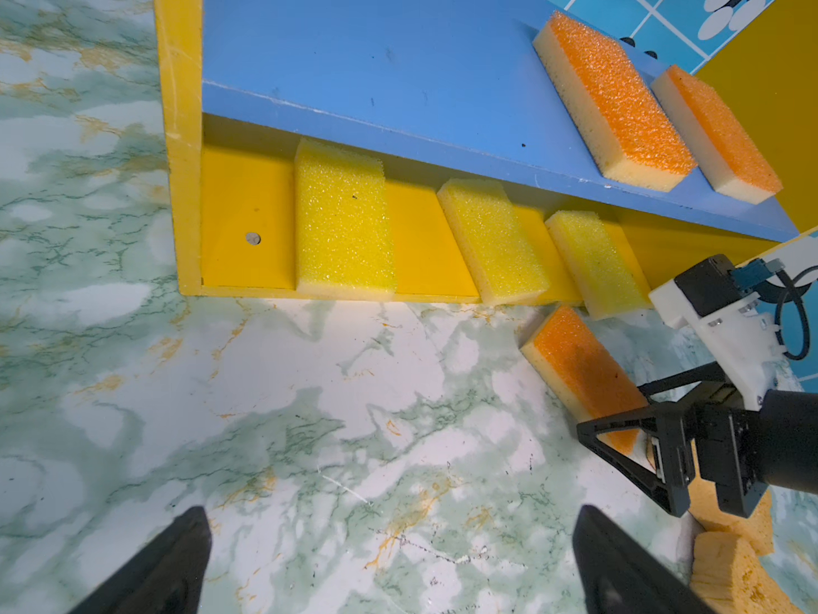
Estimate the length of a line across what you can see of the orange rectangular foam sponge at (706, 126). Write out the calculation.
Real span ≈ 13.2 cm
Endpoints: (667, 70), (759, 202)
Apparent span = √((759 − 667)² + (202 − 70)²) = 161 px
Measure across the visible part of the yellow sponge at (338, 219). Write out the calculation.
Real span ≈ 7.0 cm
Endpoints: (295, 220), (388, 218)
Apparent span = √((388 − 295)² + (220 − 218)²) = 93 px
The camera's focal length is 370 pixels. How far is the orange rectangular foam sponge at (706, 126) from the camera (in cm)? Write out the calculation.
Distance = focal length × real span ÷ apparent span = 370 × 13.2 ÷ 161 = 30.3 cm
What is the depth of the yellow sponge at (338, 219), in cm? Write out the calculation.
Distance = focal length × real span ÷ apparent span = 370 × 7.0 ÷ 93 = 27.8 cm
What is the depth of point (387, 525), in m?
0.230
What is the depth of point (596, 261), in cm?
39.5
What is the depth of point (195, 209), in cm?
17.3
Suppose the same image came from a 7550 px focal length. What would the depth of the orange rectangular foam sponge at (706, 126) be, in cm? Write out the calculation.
Distance = focal length × real span ÷ apparent span = 7550 × 13.2 ÷ 161 = 619.0 cm
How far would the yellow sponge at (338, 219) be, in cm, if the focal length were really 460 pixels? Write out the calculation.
Distance = focal length × real span ÷ apparent span = 460 × 7.0 ÷ 93 = 34.6 cm
